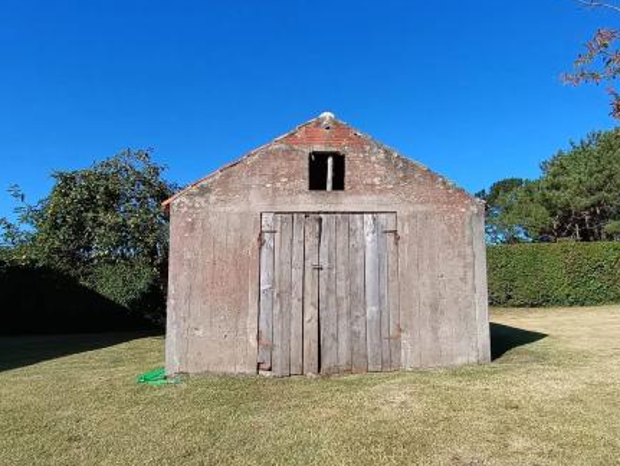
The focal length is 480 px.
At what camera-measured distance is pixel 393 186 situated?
834 centimetres

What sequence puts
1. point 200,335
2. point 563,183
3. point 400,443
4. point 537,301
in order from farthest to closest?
point 563,183
point 537,301
point 200,335
point 400,443

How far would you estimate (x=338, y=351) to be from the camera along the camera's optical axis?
7971 mm

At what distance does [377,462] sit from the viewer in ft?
13.6

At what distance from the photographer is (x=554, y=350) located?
379 inches

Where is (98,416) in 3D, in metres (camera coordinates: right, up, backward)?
(-2.59, -2.25, -5.79)

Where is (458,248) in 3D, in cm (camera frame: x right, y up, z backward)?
(259, -27, -831)

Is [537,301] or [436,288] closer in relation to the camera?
[436,288]

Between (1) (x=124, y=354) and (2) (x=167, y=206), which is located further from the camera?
(1) (x=124, y=354)

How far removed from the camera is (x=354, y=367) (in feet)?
26.1

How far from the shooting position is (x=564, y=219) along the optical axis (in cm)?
3548

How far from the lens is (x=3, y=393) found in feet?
23.4

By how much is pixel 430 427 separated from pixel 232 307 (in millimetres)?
3986

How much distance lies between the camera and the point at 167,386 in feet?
23.8

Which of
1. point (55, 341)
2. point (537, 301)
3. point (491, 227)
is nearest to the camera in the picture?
point (55, 341)

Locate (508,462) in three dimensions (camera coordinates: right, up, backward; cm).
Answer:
(173, -201, -408)

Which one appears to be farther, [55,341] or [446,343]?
[55,341]

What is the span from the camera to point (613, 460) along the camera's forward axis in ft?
13.3

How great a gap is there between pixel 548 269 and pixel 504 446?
18858mm

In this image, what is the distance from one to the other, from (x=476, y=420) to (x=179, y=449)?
319 centimetres

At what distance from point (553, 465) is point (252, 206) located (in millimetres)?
5726

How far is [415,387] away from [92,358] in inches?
286

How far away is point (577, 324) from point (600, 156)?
23195mm
